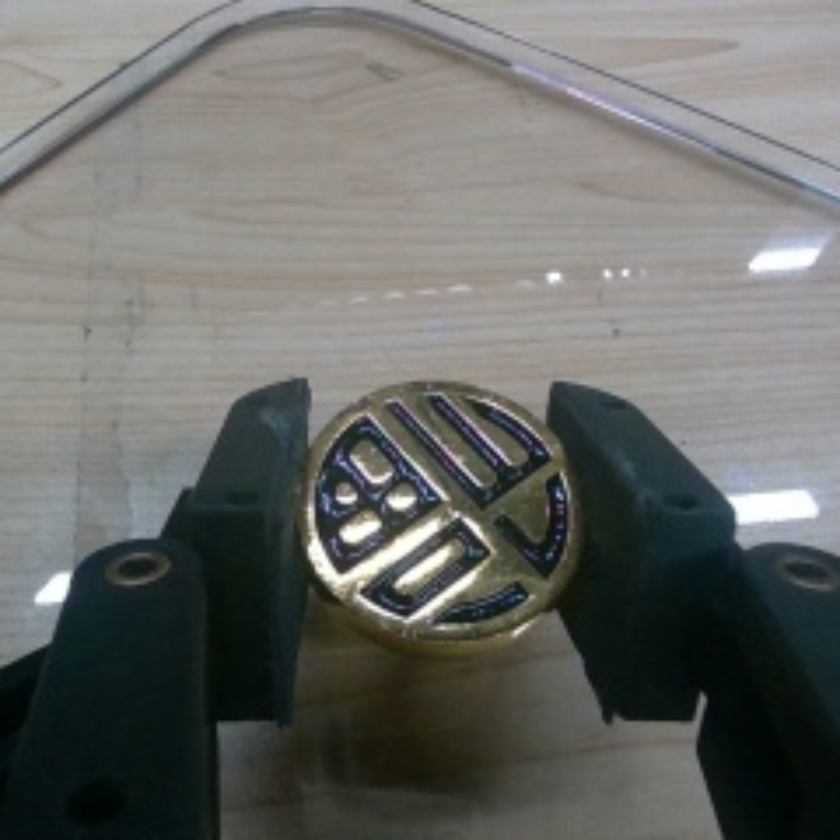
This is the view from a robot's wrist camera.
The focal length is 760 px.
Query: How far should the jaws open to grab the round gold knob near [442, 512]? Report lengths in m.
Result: Looks like 0.027 meters.
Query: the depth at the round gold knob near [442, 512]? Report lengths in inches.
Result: 2.9 inches, roughly.
